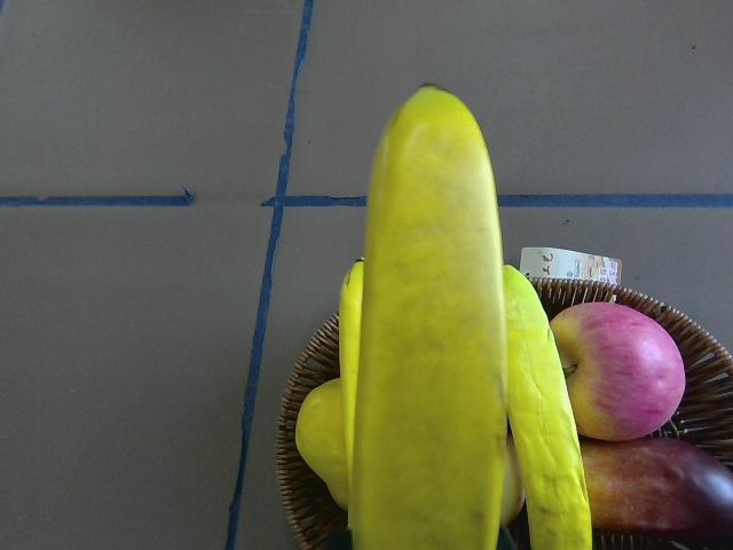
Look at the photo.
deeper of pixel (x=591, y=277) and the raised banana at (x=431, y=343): pixel (x=591, y=277)
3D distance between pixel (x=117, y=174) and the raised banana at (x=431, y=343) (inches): 19.8
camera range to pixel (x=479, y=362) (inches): 4.5
